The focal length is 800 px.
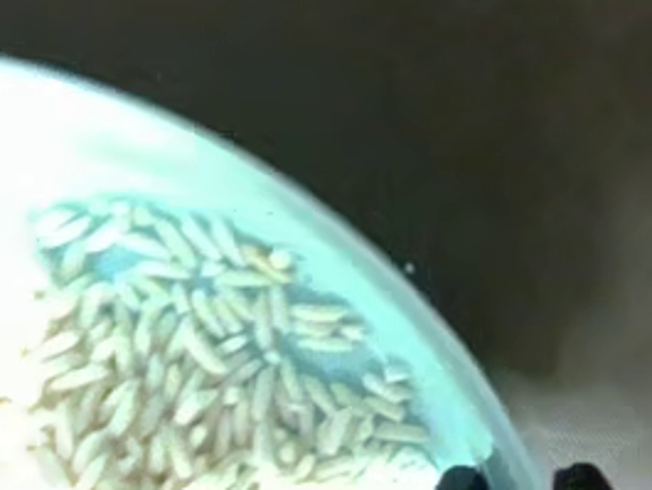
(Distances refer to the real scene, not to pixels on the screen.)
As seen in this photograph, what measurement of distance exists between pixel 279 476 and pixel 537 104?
0.059 m

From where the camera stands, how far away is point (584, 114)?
100 millimetres

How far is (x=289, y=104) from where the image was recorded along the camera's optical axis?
0.103 metres

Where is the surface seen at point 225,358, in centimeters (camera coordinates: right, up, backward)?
(-1.2, -1.4, -10.8)

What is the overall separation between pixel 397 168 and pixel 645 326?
41 millimetres

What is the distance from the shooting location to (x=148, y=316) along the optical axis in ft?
0.355

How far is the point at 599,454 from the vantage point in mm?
111

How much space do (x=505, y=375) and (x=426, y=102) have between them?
3.9cm

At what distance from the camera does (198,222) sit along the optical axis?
10.4cm

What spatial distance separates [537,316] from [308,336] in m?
0.031

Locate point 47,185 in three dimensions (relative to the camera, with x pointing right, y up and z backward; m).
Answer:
(-0.032, 0.007, -0.106)

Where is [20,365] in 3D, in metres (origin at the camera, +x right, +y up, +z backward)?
(-0.037, -0.015, -0.112)

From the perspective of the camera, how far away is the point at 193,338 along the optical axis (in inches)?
4.26

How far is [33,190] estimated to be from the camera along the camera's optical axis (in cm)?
10.6

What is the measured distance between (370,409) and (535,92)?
0.152 ft

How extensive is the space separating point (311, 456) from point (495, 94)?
0.174 ft

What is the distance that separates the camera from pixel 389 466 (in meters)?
0.107

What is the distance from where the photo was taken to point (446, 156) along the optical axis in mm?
103
